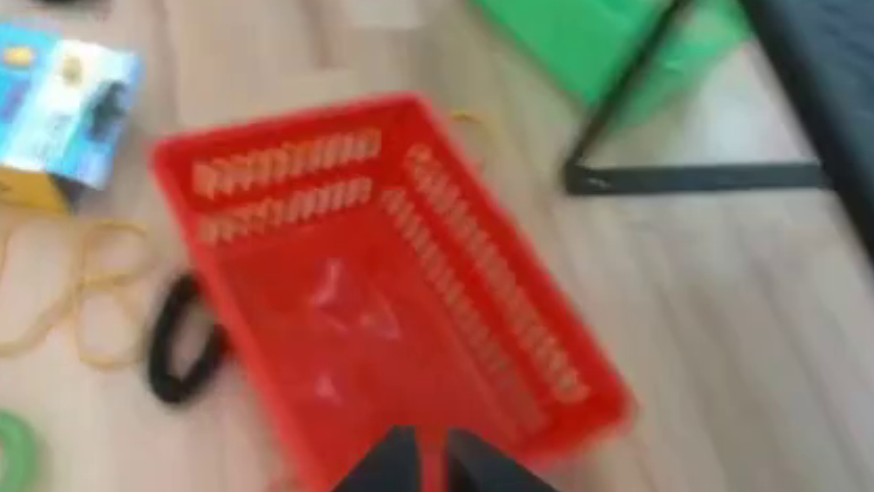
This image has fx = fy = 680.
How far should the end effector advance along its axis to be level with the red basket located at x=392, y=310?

6.9 inches

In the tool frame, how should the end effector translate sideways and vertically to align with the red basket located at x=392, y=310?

0.1 inches left, then 1.4 inches down

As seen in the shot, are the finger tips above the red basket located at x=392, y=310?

No

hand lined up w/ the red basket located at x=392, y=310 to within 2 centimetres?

No

